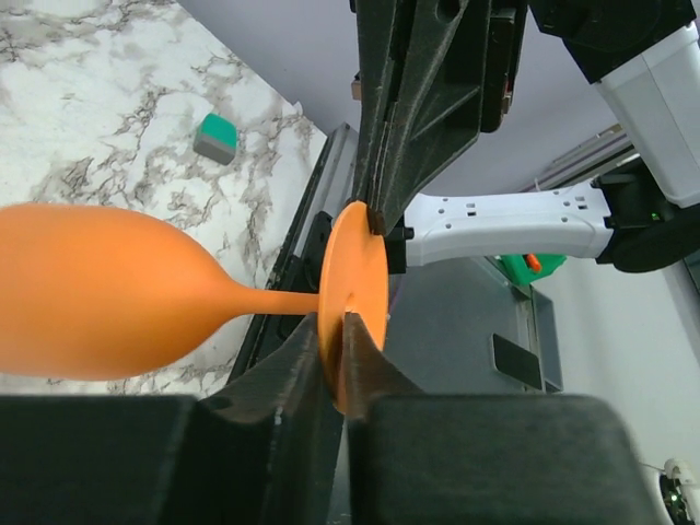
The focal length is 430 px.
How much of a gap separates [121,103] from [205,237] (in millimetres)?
165

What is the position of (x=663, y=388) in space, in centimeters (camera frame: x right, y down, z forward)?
(148.4, 58.0, 203.1)

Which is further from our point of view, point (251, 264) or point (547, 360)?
point (547, 360)

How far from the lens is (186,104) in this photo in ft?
1.65

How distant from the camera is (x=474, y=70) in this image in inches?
6.93

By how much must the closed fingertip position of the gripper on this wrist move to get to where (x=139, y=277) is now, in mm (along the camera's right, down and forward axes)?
(-71, -15, 5)

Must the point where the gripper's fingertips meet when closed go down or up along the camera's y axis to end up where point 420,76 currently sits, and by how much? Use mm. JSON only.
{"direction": "up", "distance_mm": 87}

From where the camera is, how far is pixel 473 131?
0.20m

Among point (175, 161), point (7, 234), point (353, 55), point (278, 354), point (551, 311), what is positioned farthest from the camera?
point (551, 311)

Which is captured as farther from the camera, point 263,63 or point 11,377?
point 263,63

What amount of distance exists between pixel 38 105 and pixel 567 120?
2.207 ft

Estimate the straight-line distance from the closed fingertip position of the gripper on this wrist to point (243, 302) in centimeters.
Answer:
3.8

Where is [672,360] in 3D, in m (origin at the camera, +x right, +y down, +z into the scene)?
(1.551, 0.451, 2.064)

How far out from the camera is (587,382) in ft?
7.61

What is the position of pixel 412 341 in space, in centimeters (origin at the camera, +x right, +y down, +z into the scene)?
(8.4, 10.5, 61.0)

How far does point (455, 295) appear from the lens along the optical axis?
0.74 metres

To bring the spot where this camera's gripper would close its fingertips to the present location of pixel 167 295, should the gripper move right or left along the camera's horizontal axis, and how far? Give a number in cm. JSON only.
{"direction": "left", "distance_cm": 6.1}

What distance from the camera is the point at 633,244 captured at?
0.38 m

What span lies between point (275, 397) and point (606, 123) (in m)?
0.74

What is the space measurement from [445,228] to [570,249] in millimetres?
120

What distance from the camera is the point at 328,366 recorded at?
0.13 meters

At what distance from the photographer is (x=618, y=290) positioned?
2442 millimetres

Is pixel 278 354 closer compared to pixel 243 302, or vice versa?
pixel 278 354

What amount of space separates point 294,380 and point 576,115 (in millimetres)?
704

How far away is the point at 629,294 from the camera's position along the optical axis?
237.9 cm

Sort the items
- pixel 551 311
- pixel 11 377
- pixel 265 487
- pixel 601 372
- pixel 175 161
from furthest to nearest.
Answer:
pixel 551 311 → pixel 601 372 → pixel 175 161 → pixel 11 377 → pixel 265 487

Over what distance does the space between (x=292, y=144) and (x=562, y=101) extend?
1.325 feet
